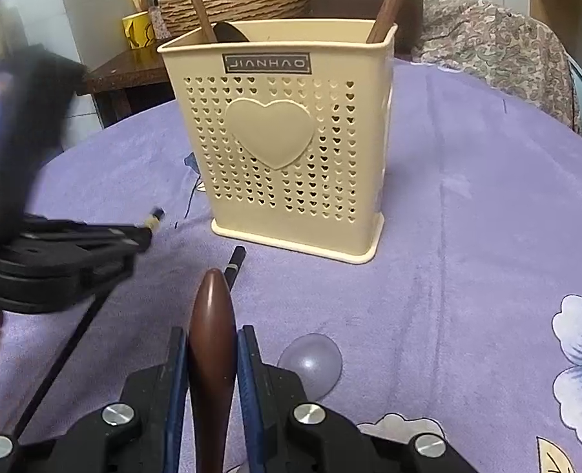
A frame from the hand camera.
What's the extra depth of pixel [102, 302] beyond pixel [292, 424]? 19.2 cm
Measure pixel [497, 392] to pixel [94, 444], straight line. 21.6 cm
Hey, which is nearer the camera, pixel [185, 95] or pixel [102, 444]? pixel [102, 444]
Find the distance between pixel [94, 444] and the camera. 5.9 cm
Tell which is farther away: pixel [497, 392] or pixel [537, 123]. pixel [537, 123]
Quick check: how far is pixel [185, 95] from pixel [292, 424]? 21.9 cm
